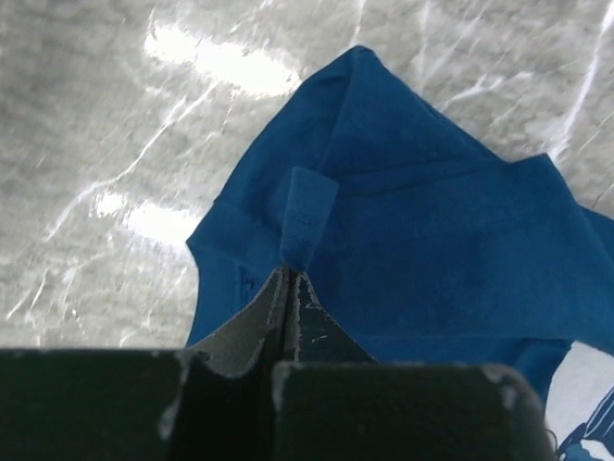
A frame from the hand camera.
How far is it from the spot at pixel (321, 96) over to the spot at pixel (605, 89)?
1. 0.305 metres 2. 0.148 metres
2
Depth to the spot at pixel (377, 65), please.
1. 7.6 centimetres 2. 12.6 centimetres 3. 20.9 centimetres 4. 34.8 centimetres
3
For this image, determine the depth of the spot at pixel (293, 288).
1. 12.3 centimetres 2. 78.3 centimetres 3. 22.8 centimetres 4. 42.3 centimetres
1
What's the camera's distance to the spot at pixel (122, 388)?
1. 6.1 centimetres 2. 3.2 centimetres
2
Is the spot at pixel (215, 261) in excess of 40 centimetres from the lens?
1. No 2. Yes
1
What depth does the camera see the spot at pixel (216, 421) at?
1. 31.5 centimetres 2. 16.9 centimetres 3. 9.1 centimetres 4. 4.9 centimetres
4
